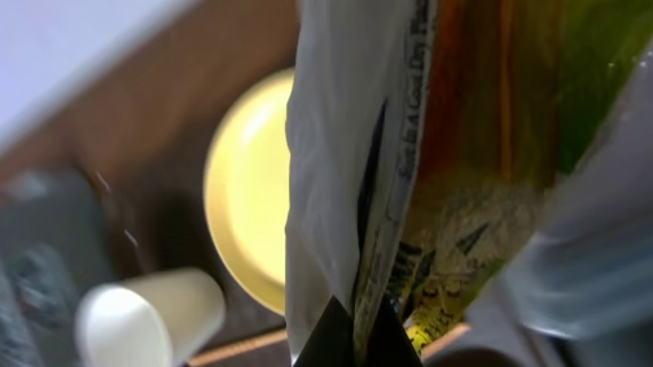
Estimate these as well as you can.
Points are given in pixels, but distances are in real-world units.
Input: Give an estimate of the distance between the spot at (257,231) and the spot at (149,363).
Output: About 12.0 cm apart.
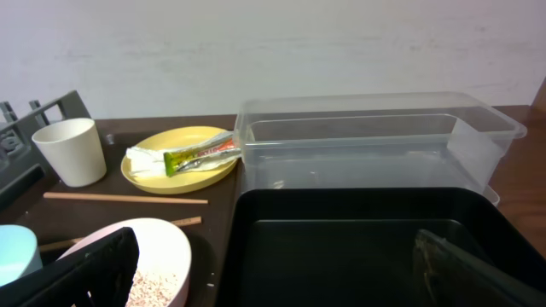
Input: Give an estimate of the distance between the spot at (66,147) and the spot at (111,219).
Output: About 11.4 cm apart.
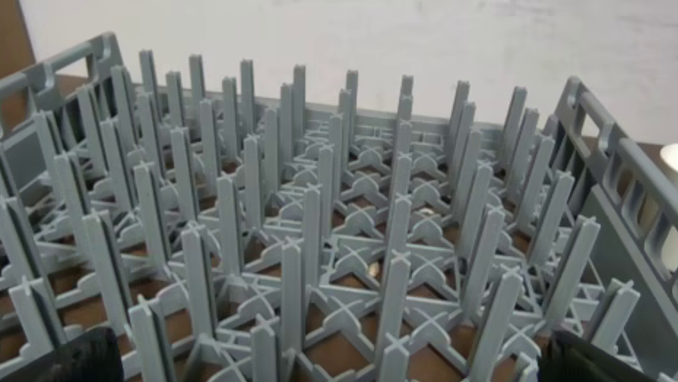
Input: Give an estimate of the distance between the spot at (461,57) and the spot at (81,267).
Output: About 45.1 cm apart.
